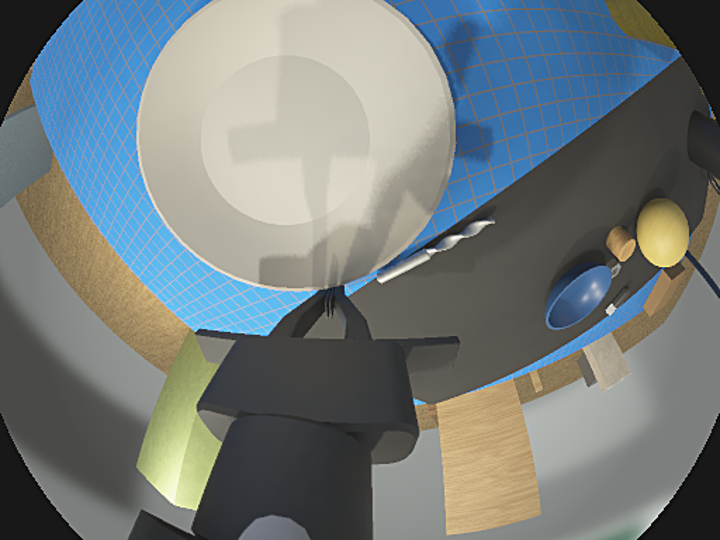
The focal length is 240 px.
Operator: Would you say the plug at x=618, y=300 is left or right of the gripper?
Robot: right
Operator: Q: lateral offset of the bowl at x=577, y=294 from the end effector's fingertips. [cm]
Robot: right: 25.2 centimetres
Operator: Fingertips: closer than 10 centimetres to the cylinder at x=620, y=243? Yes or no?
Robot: no
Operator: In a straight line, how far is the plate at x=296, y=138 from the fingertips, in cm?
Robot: ~10.8 centimetres
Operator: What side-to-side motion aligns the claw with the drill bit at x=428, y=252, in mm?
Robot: right: 66 millimetres
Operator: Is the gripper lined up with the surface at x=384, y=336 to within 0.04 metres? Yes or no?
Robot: no
